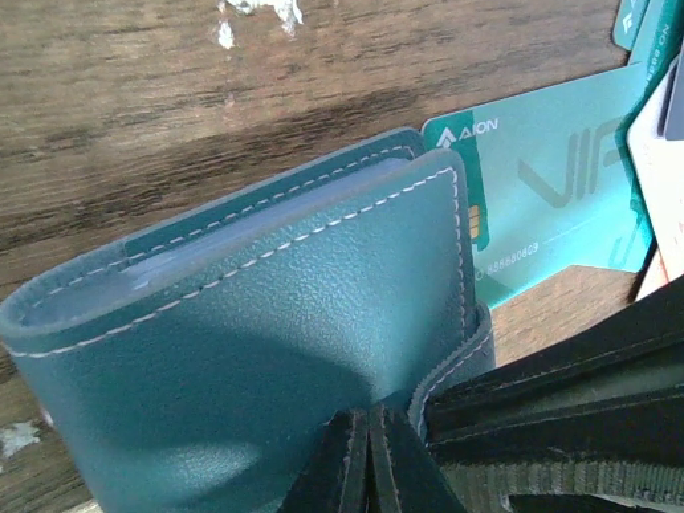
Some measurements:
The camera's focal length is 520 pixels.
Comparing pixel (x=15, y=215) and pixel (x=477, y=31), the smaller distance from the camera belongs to pixel (x=15, y=215).
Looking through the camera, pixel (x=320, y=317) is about 8 centimetres away.
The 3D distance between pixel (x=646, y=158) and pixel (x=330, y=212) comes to 12 centimetres.
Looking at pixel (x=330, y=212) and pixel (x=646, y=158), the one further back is pixel (x=646, y=158).
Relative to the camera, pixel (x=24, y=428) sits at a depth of 8 centimetres.
